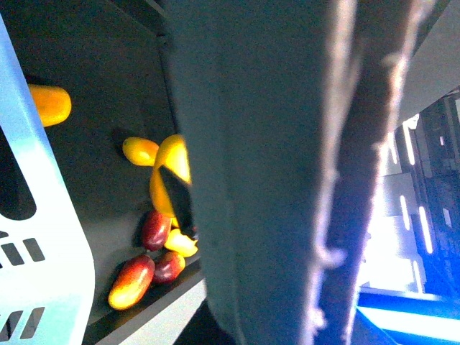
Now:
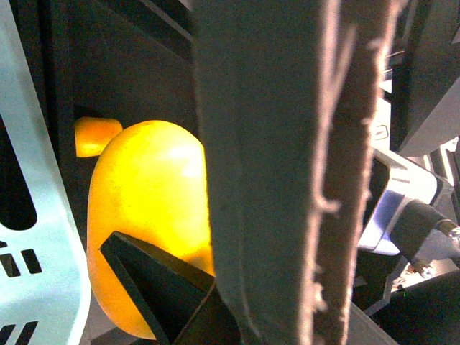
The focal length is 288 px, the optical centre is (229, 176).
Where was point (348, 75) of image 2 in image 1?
on the gripper
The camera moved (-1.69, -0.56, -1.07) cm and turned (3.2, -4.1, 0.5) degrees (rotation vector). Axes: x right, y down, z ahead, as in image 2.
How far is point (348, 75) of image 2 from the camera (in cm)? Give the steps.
Same point in image 1: it moves with the camera, so can't triangulate
Depth by eye ≈ 3.8 cm
